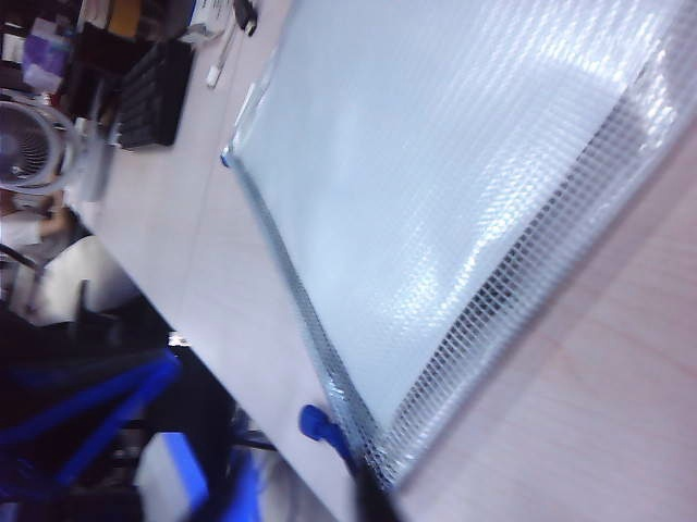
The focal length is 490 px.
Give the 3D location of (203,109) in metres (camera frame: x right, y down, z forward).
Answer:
(-0.173, -0.172, 0.569)

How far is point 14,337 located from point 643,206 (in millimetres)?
249

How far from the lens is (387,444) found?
197mm

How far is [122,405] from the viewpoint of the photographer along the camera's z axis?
0.716 ft

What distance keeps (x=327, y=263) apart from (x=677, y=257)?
16.9cm

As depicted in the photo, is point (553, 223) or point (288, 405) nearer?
point (553, 223)

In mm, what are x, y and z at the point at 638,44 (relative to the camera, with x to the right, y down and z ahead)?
(83, -63, 145)

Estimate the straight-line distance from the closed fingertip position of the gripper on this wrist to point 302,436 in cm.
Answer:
17.5

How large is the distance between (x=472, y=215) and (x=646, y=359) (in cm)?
7.7

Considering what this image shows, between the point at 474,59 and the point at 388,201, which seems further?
the point at 388,201

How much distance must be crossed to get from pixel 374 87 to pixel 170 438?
39.6 centimetres

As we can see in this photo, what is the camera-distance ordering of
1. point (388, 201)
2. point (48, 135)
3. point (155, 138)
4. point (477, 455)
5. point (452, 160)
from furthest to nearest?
point (48, 135)
point (155, 138)
point (388, 201)
point (452, 160)
point (477, 455)

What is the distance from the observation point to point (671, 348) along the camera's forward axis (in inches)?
4.89

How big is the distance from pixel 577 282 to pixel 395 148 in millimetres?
115

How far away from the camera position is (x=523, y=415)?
0.15 m

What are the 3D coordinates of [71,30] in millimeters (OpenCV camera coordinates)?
(-617, -498, 1080)

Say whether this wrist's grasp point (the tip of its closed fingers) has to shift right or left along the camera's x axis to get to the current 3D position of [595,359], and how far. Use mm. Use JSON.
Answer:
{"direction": "right", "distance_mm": 76}

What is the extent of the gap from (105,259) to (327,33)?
1859mm

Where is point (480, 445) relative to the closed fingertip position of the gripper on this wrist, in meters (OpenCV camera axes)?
(0.051, 0.025, 0.070)

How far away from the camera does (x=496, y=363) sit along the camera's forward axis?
0.17m

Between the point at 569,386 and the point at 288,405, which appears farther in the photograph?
the point at 288,405

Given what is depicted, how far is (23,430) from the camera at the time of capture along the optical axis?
0.20 meters

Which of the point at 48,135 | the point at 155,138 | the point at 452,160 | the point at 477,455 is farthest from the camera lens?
the point at 48,135

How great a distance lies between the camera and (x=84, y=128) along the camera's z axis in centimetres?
132.0

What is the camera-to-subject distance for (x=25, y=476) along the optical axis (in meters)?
0.22

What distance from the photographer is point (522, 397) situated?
0.16 meters

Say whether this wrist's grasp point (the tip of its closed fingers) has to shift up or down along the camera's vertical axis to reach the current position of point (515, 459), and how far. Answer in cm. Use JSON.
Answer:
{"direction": "down", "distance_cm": 2.5}
